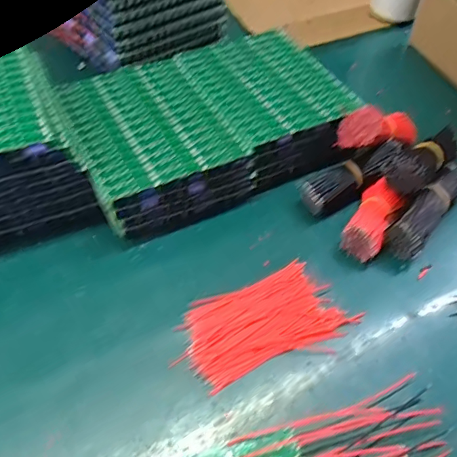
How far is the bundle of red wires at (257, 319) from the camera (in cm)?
33.9
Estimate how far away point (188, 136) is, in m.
0.413
